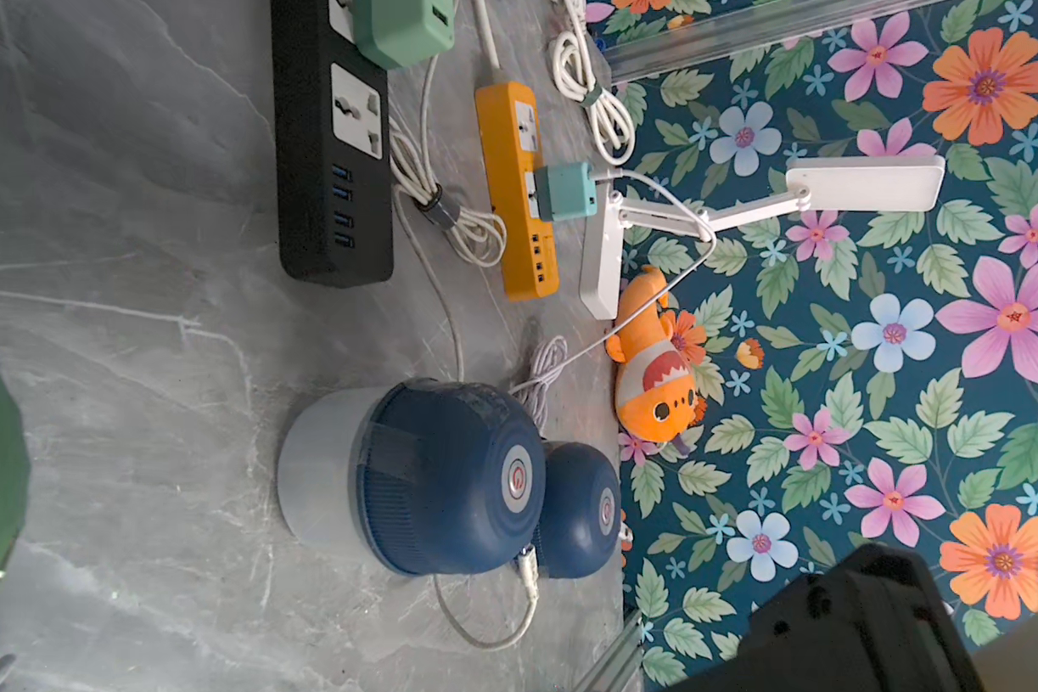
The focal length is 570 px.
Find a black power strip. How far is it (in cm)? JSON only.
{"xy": [327, 109], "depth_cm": 27.2}
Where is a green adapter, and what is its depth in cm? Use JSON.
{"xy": [398, 1], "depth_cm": 27.5}
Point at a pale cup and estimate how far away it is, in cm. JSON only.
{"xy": [316, 469], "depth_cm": 26.1}
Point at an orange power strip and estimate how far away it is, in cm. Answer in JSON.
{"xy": [517, 187], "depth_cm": 46.0}
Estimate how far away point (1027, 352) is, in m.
0.651
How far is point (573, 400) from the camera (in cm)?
61.5
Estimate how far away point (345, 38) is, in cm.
28.1
